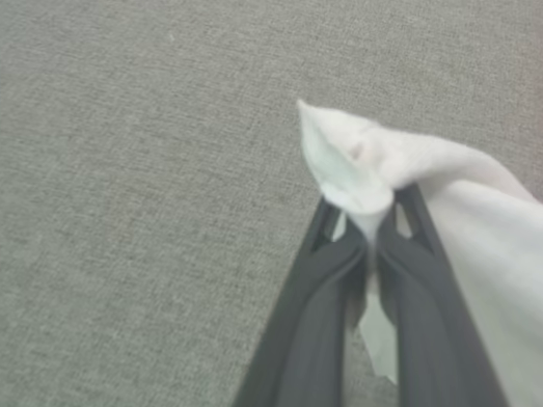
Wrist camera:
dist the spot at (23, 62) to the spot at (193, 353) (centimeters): 16
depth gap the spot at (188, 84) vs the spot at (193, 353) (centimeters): 6
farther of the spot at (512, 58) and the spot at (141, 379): spot at (512, 58)
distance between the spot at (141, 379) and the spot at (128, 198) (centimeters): 6
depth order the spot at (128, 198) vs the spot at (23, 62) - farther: spot at (23, 62)
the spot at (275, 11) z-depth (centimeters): 27
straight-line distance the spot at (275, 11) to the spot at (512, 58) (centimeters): 13
